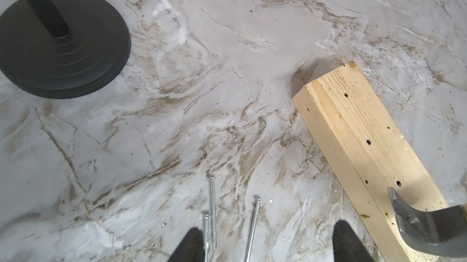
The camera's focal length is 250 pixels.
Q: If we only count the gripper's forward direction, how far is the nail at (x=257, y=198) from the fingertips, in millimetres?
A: 120 mm
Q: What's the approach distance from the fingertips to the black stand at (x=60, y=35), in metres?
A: 0.176 m
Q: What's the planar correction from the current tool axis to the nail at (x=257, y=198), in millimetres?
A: 2 mm left and 111 mm down
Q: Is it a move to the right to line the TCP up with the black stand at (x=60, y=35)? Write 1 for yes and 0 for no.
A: 0
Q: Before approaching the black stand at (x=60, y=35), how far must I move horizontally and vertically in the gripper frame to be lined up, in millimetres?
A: 188 mm left and 29 mm up
